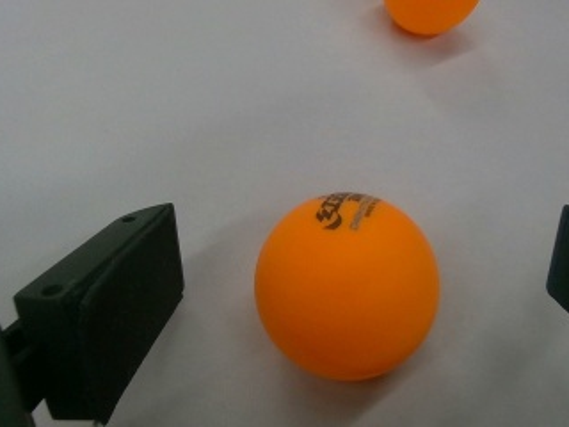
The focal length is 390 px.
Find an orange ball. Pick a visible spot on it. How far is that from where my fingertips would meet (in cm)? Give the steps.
Where the fingertips would meet: pixel (358, 235), depth ~ 11.2 cm
Orange ball: pixel (347, 271), depth ~ 6.9 cm
Ahead = object depth - fingertip depth = 6.9 - 11.2 = -4.3 cm
Right of the fingertips ~ -0.6 cm
Down from the fingertips ~ 0.4 cm
Distance = sqrt(ahead**2 + right**2 + down**2) = sqrt((-4.3)**2 + (-0.6)**2 + 0.4**2) = 4.4 cm
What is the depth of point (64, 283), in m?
0.059
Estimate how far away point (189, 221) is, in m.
0.110
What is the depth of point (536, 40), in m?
0.175
